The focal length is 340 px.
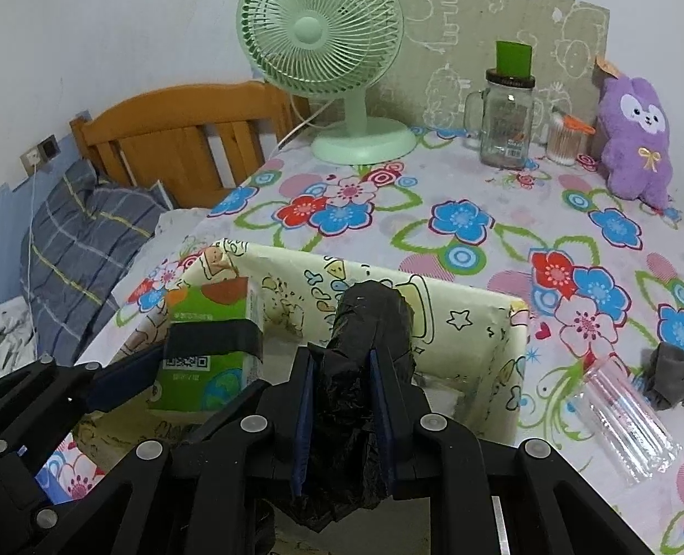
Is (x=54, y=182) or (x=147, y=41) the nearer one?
(x=147, y=41)

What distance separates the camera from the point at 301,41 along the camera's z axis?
33.4 cm

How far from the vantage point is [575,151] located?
432mm

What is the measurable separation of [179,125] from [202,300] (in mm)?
778

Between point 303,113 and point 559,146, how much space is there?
485mm

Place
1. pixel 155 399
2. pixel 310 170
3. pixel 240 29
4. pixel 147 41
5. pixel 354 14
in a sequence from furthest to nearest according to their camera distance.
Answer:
pixel 147 41, pixel 310 170, pixel 240 29, pixel 354 14, pixel 155 399

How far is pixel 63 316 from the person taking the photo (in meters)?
0.643

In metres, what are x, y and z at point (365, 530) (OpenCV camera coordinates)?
(0.014, 0.148, 0.159)

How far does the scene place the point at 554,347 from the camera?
237 millimetres

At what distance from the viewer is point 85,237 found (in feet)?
2.473

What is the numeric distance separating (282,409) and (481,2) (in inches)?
24.25

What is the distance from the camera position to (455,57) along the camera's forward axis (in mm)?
473

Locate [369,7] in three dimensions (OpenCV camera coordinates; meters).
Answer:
(0.031, -0.305, 0.296)

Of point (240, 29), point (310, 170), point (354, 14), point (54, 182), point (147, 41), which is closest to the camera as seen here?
point (354, 14)

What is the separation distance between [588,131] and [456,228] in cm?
28.8

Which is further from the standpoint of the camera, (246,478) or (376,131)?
(376,131)

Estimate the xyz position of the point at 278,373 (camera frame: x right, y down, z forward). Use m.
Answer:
(-0.047, 0.071, 0.244)

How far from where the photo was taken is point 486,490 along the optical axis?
5.4cm

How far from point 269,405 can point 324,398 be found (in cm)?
2.5

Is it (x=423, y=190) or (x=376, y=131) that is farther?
(x=376, y=131)

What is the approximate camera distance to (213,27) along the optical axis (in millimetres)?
552

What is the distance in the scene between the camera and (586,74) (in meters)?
0.388

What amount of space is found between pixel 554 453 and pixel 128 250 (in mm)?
904
